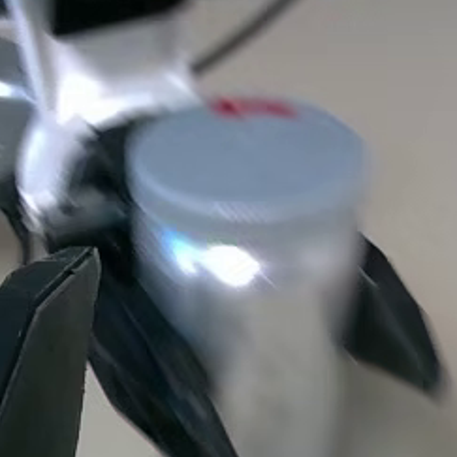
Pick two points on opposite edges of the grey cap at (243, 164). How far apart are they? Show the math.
Physical size: about 5.6 cm
Edge pixels: (128, 175), (364, 153)
Size in the image = sqrt((364 - 128)^2 + (175 - 153)^2) = 237 px
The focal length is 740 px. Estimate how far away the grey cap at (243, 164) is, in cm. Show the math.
Depth = focal length * physical size / size in the image = 740 * 5.6 / 237 = 17.5 cm
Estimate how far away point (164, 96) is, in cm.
25.2
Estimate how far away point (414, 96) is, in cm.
55.7
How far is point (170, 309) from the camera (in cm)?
18.4
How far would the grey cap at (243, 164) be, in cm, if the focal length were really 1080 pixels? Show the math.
Depth = focal length * physical size / size in the image = 1080 * 5.6 / 237 = 25.5 cm
